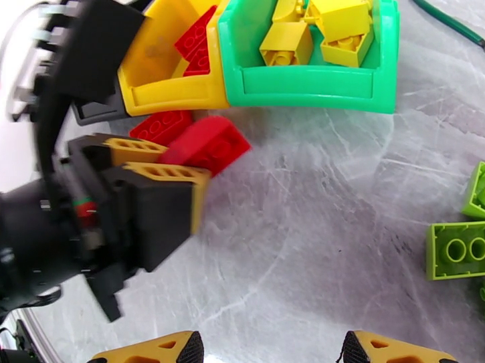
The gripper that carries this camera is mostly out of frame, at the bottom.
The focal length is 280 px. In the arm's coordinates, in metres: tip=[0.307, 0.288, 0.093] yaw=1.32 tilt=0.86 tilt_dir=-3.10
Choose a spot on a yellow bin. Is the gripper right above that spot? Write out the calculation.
Yellow bin: at (154, 85)
Spot straight below the gripper: (317, 324)
Gap right in the picture: about -0.121 m
Gap up in the picture: about 0.190 m
Picture right, in the arm's axes = (cos(yaw), sin(yaw)) = (cos(1.32), sin(1.32)) = (0.248, 0.969)
Picture up, in the arm's axes = (-sin(yaw), cos(yaw)) = (-0.969, 0.248)
Move = gap right * picture right + gap up * picture up = -0.121 * (0.248, 0.969) + 0.190 * (-0.969, 0.248) = (-0.214, -0.070) m
New position = tip + move = (0.307, 0.288) + (-0.214, -0.070) = (0.093, 0.218) m
Length of the move = sqrt((-0.214)^2 + (-0.070)^2) = 0.225 m
Lined up (within 0.02 m)? 0.225 >= 0.02, so no
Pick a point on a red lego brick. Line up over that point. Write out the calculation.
Red lego brick: at (211, 143)
Spot straight below the gripper: (317, 324)
Gap right in the picture: about -0.048 m
Gap up in the picture: about 0.105 m
Picture right, in the arm's axes = (cos(yaw), sin(yaw)) = (cos(1.32), sin(1.32)) = (0.248, 0.969)
Picture up, in the arm's axes = (-sin(yaw), cos(yaw)) = (-0.969, 0.248)
Move = gap right * picture right + gap up * picture up = -0.048 * (0.248, 0.969) + 0.105 * (-0.969, 0.248) = (-0.114, -0.020) m
New position = tip + move = (0.307, 0.288) + (-0.114, -0.020) = (0.193, 0.268) m
Length of the move = sqrt((-0.114)^2 + (-0.020)^2) = 0.116 m
Lined up already (within 0.02 m)? 0.116 >= 0.02, so no
